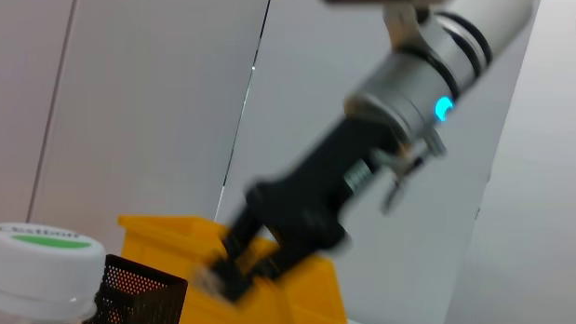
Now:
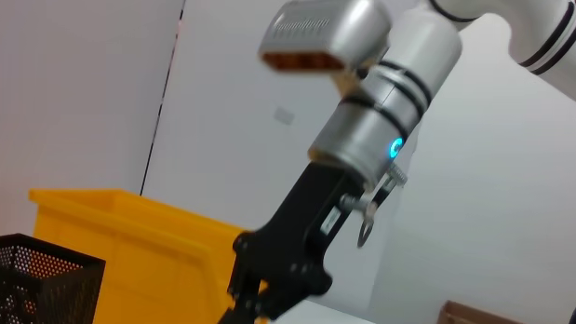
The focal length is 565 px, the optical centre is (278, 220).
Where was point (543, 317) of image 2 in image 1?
out of view
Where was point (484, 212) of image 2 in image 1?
[564, 245]
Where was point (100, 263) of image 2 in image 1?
[182, 283]
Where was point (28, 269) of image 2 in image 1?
[118, 287]
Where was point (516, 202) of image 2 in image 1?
out of view
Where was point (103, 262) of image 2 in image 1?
[186, 282]
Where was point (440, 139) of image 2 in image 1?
[516, 169]
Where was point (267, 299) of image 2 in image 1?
moved
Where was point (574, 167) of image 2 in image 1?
out of view
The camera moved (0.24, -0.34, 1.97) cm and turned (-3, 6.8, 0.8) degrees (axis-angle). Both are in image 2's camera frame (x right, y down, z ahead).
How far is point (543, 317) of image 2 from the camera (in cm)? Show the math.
Match in image 1: out of view, so can't triangulate
Estimated depth ~ 261.9 cm
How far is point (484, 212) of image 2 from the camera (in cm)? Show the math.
Match in image 1: (564, 245)
Lens distortion: small
With the camera's turn undone = (564, 245) rotated by (3, -6.8, -0.8) degrees = (484, 212)
Parallax in x = 484 - 484 = 0 px, too small to triangulate
Estimated depth ~ 260.9 cm
